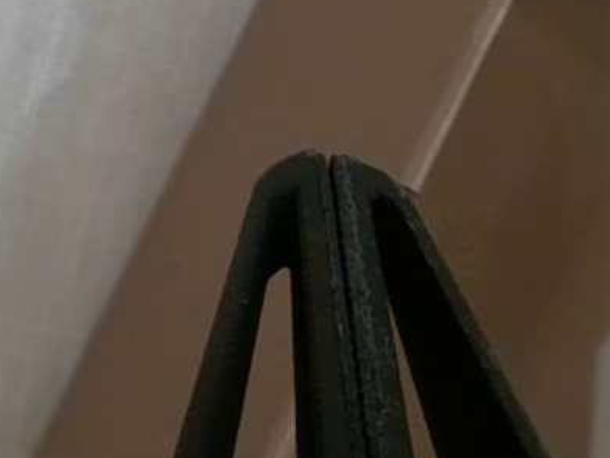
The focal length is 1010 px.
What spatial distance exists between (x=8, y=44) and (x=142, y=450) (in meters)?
0.131

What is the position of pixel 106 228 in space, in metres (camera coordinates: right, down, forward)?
(-0.069, 0.000, 0.343)

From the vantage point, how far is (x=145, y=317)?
32.1 centimetres

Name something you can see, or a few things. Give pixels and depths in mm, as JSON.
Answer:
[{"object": "box wall", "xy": [396, 14], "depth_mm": 275}]

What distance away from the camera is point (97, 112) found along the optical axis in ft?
1.080

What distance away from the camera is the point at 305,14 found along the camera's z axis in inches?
12.43

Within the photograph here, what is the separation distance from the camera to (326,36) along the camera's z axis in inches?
11.82

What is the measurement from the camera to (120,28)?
0.325 metres

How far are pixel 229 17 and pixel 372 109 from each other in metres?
0.097

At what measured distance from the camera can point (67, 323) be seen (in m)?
0.345

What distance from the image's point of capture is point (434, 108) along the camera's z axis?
0.246 m

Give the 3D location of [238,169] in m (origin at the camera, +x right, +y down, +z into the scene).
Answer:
(-0.021, -0.019, 0.311)

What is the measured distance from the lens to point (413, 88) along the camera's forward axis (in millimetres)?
257
